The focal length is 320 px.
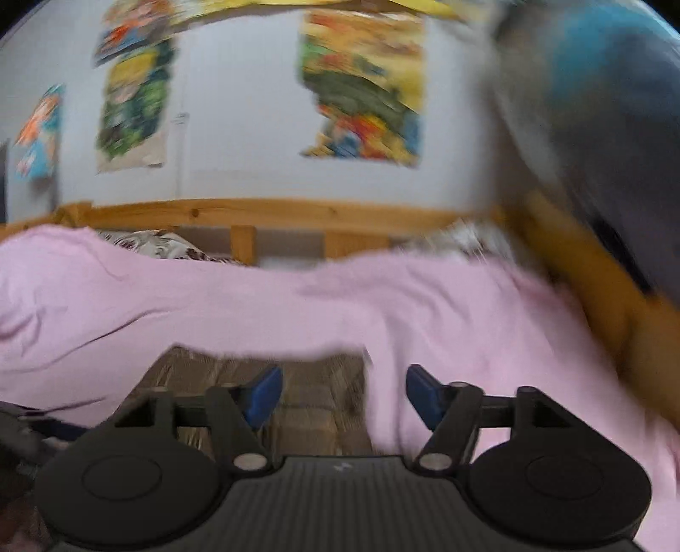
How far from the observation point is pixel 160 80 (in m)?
0.540

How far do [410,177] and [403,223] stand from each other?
0.377ft

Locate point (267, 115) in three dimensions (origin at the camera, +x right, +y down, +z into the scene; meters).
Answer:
(-0.161, -0.382, 0.572)

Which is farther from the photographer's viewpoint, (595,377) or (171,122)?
(171,122)

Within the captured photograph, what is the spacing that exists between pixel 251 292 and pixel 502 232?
398 mm

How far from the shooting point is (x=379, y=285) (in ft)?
1.365

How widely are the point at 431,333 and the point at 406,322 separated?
0.124 feet

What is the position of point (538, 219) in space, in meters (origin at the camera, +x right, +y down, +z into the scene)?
(0.352, -0.140, 0.482)

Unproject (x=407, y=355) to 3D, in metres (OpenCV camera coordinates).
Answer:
(0.061, 0.057, 0.297)

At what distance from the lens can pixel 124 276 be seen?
1.568 feet

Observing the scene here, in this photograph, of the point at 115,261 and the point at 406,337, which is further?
the point at 115,261

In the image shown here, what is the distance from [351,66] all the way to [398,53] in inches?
4.03

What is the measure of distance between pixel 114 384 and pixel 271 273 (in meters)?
0.335

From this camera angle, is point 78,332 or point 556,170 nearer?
point 556,170

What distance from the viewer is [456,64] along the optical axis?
1.605ft

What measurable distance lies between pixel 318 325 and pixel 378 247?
0.769 ft

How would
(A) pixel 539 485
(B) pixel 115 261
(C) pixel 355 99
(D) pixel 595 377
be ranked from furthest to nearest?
(C) pixel 355 99
(B) pixel 115 261
(D) pixel 595 377
(A) pixel 539 485

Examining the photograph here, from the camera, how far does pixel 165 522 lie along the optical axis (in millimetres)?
34

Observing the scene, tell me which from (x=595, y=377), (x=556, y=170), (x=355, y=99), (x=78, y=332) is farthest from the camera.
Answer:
(x=355, y=99)

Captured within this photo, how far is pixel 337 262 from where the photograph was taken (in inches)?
23.15

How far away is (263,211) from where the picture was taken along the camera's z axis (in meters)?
0.572

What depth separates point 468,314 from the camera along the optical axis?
1.029 ft

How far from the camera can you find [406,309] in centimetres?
36.6
